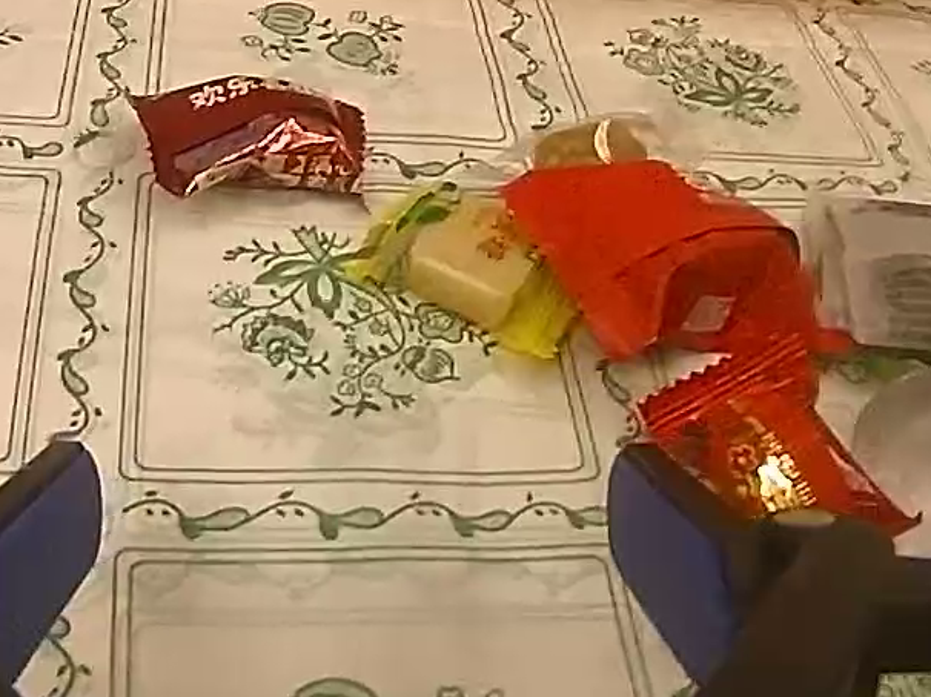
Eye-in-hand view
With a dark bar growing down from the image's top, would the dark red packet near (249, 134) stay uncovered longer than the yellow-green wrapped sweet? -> No.
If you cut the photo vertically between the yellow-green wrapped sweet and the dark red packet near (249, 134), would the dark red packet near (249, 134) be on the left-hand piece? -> Yes.
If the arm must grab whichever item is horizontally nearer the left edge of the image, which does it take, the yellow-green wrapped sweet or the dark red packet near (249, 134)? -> The dark red packet.
